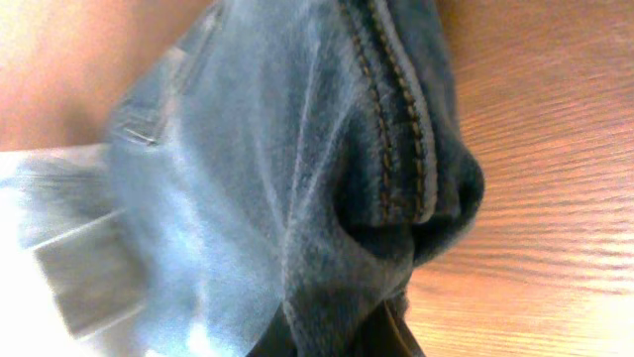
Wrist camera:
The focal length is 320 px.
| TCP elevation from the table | 3.5 inches |
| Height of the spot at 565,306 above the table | 0.0 inches |
